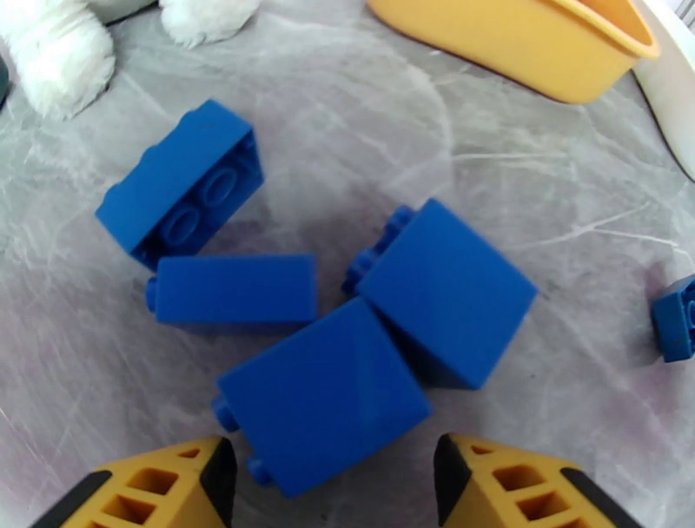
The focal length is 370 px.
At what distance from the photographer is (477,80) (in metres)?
0.143

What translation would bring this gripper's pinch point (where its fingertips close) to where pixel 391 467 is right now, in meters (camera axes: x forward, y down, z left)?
(0.009, 0.011, -0.014)

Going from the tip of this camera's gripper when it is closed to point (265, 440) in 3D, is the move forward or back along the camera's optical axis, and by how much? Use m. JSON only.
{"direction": "back", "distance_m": 0.019}

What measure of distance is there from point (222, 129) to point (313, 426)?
78 millimetres

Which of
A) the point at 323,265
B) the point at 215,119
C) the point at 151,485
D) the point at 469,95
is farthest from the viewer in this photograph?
the point at 469,95

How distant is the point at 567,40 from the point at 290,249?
0.140m

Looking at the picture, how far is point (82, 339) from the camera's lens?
0.102m

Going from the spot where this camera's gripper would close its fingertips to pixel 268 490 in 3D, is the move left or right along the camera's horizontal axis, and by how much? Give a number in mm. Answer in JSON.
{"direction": "left", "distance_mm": 23}

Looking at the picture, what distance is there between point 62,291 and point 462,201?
0.152 m

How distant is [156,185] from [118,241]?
0.058 ft

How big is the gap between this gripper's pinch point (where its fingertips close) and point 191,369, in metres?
0.052

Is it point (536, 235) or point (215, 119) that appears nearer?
point (215, 119)

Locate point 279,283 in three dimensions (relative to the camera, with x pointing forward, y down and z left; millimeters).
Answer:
(80, 2, 13)

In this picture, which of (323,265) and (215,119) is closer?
(215,119)

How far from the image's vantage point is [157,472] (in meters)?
0.067

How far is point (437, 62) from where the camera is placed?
144 mm

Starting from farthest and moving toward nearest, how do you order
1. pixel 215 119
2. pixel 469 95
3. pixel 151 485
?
pixel 469 95 → pixel 215 119 → pixel 151 485

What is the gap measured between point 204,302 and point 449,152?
0.104 metres

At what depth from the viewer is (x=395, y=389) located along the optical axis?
76mm

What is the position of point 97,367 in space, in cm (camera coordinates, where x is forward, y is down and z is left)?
(10.0, 3.2, 8.1)

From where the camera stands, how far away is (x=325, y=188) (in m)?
0.122

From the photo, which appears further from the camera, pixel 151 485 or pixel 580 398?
pixel 580 398

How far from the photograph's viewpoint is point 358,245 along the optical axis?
0.117m

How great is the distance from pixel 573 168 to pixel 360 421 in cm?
14.5

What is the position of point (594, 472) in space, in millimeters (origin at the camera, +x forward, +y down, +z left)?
(100, 82, -105)

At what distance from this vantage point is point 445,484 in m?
0.081

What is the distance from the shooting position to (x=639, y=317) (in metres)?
0.119
